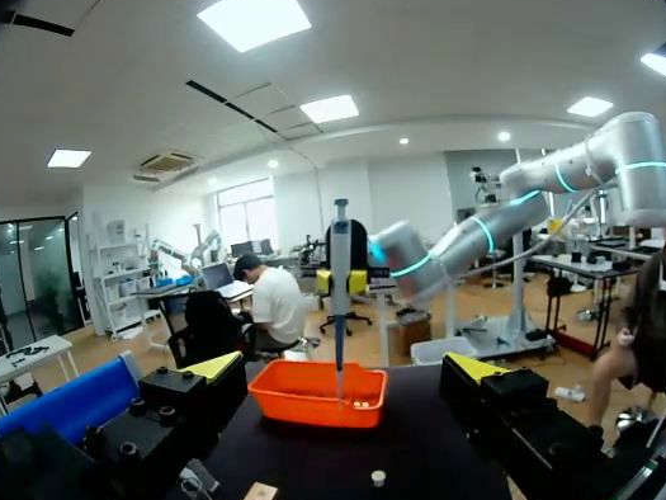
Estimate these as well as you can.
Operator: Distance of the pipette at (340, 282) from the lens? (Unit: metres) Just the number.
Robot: 0.35
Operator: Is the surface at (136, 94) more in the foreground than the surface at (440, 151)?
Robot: yes
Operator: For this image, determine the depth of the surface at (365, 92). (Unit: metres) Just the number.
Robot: 2.58
